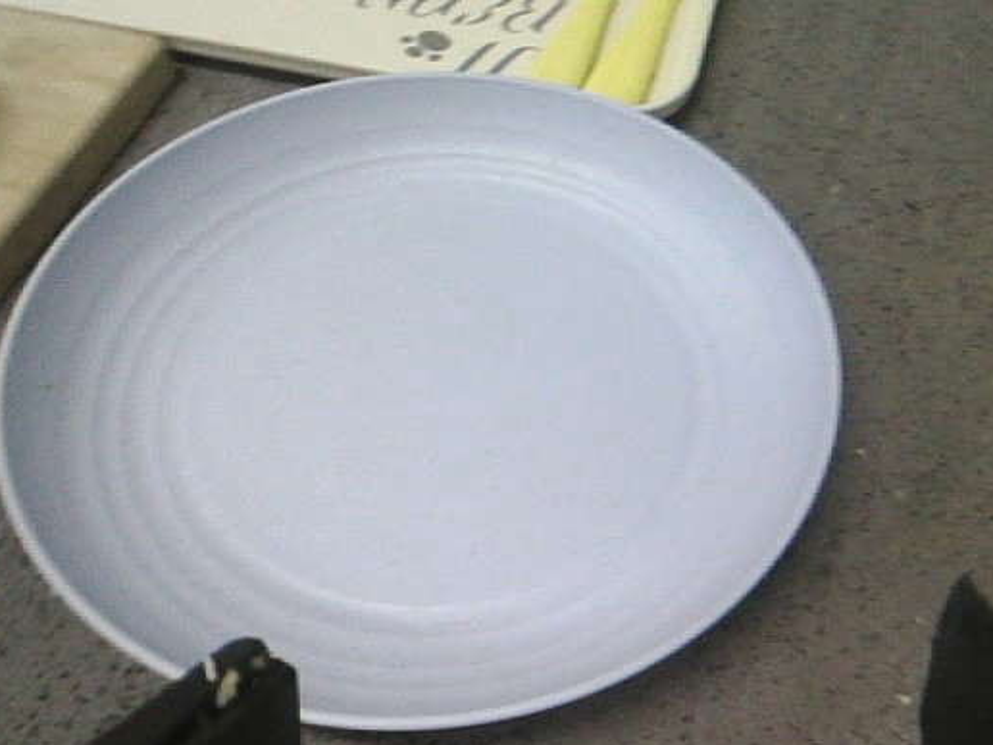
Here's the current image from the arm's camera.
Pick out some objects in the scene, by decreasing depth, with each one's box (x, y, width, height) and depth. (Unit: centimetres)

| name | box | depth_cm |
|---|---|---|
| yellow utensil | [527, 0, 89, 87] | 37.3 |
| yellow utensil | [583, 0, 94, 104] | 37.1 |

